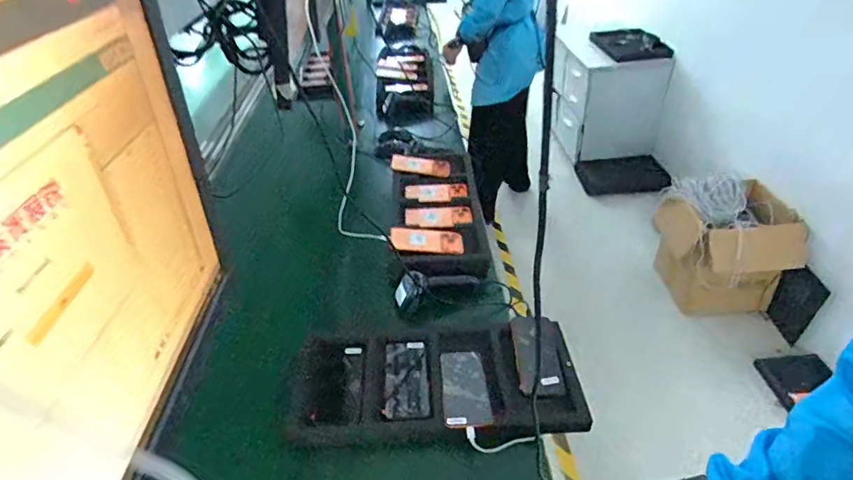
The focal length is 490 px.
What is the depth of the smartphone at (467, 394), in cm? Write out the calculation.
Edges: (463, 351), (469, 426)
Actual size across the view ≈ 13.1 cm
Apparent size = sqrt((469 - 463)^2 + (426 - 351)^2) = 75 px
Depth = focal length * actual size / apparent size = 490 * 13.1 / 75 = 85.6 cm
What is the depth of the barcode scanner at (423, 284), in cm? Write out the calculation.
Edges: (399, 310), (476, 277)
Actual size across the view ≈ 18.2 cm
Apparent size = sqrt((476 - 399)^2 + (310 - 277)^2) = 84 px
Depth = focal length * actual size / apparent size = 490 * 18.2 / 84 = 106.2 cm
